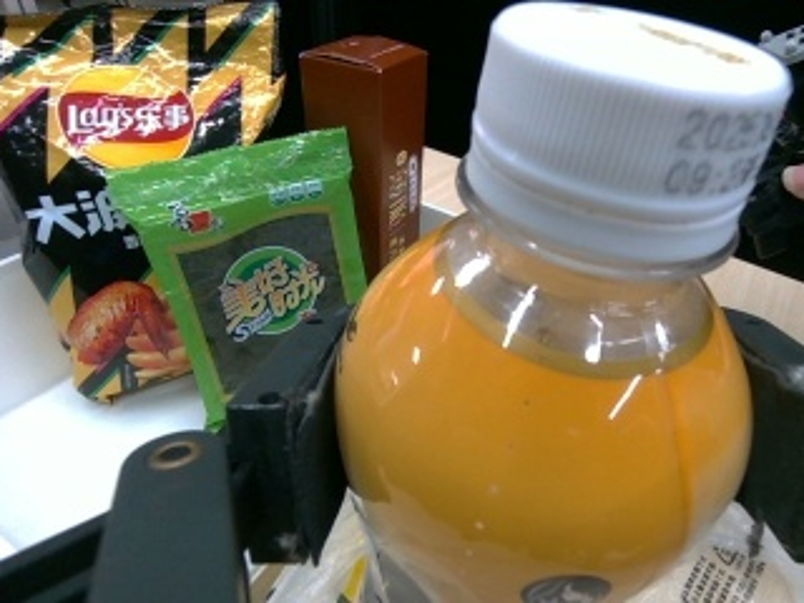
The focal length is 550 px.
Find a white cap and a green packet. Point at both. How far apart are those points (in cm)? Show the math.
White cap: pixel (631, 101), depth ≈ 4.9 cm
Green packet: pixel (239, 214), depth ≈ 27.5 cm
Difference across the image ≈ 13.9 cm
Depth difference = 27.5 − 4.9 = 22.6 cm
Straight-line distance = √(difference across the image² + depth difference²) = √(13.9² + 22.6²) = 26.5 cm
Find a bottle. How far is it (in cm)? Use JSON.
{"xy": [543, 385], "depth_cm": 6.4}
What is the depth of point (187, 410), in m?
0.325
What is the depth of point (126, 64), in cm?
27.5
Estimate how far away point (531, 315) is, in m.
0.065
